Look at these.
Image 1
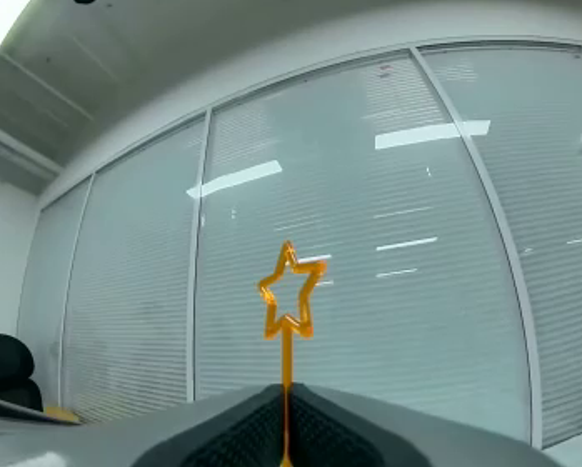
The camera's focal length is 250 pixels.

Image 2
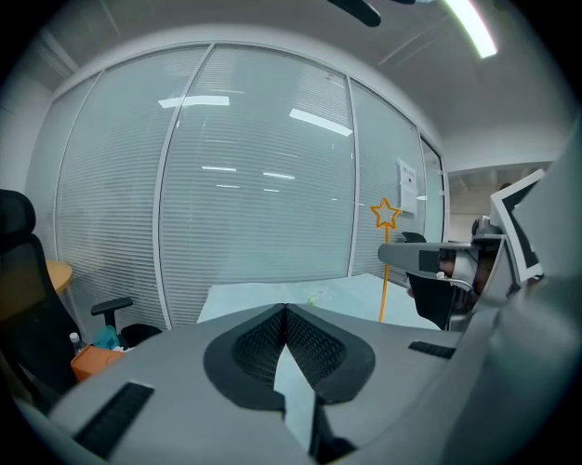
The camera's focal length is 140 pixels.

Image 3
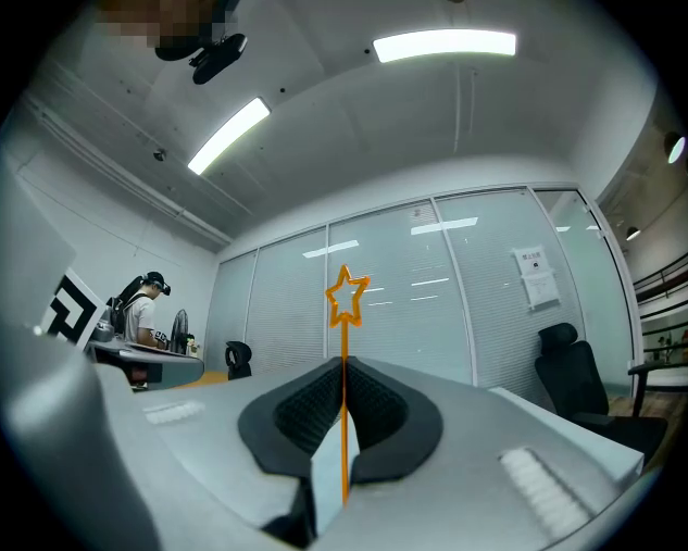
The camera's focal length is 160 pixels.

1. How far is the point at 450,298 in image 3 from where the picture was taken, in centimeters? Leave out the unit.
109.1
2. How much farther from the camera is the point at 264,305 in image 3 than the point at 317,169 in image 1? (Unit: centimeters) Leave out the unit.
80.6
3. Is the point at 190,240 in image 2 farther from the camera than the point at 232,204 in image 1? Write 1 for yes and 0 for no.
0
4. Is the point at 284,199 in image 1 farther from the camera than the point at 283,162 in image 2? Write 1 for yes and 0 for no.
1
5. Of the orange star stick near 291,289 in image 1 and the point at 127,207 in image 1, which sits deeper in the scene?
point at 127,207 in image 1
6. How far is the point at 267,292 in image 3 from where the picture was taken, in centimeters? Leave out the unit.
182.4
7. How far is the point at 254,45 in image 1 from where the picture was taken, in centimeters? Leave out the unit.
152.8
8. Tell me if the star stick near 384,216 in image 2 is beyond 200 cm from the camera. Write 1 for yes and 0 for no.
0
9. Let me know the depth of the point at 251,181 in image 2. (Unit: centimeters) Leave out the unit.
66.2
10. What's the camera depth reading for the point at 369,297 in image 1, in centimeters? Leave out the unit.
72.7
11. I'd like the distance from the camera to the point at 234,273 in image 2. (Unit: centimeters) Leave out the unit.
66.8
